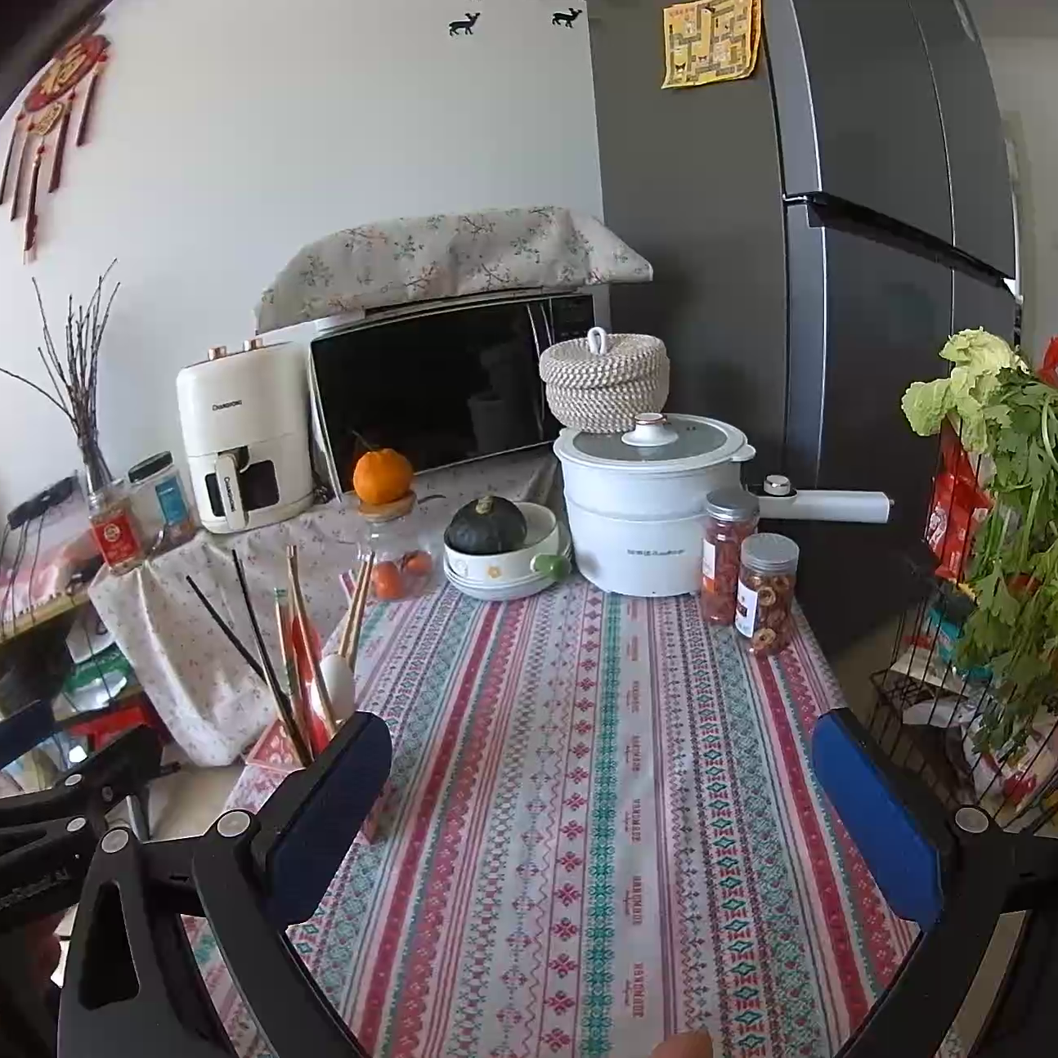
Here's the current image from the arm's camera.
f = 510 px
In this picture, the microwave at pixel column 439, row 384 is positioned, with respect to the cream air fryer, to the right.
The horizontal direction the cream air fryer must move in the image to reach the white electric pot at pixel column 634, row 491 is right.
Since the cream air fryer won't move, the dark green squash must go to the left in the image to meet it.
